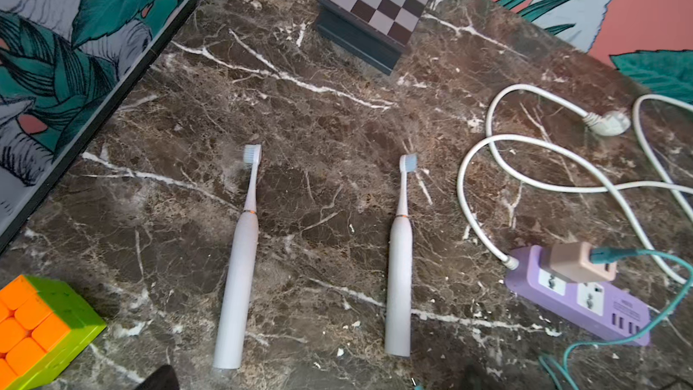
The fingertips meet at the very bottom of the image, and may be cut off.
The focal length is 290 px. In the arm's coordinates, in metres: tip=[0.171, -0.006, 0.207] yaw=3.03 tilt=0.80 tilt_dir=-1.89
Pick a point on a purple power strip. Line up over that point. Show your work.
Purple power strip: at (594, 305)
Spot straight below the gripper: (275, 337)
Offset right in the image ≈ 0.352 m
Offset up in the image ≈ 0.026 m
Image right, in the arm's axes = (cos(yaw), sin(yaw)) = (cos(3.03), sin(3.03)) = (-0.994, 0.111)
Image up, in the arm's axes = (-sin(yaw), cos(yaw)) = (-0.111, -0.994)
Move = offset right × image right + offset up × image up = 0.352 × (-0.994, 0.111) + 0.026 × (-0.111, -0.994) = (-0.353, 0.013) m
New position = tip + move = (0.171, -0.006) + (-0.353, 0.013) = (-0.182, 0.007) m
Length of the move = √((-0.353)² + 0.013²) = 0.353 m
Already lined up (within 0.02 m)? 0.353 ≥ 0.02, so no
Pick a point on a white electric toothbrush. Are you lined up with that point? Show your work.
White electric toothbrush: at (245, 239)
Spot straight below the gripper: (275, 337)
Offset right in the image ≈ -0.034 m
Offset up in the image ≈ 0.086 m
Image right, in the arm's axes = (cos(yaw), sin(yaw)) = (cos(3.03), sin(3.03)) = (-0.994, 0.111)
Image up, in the arm's axes = (-sin(yaw), cos(yaw)) = (-0.111, -0.994)
Move = offset right × image right + offset up × image up = -0.034 × (-0.994, 0.111) + 0.086 × (-0.111, -0.994) = (0.024, -0.089) m
New position = tip + move = (0.171, -0.006) + (0.024, -0.089) = (0.195, -0.095) m
Length of the move = √(0.024² + (-0.089)²) = 0.092 m
Lined up (within 0.02 m)? 0.092 ≥ 0.02, so no
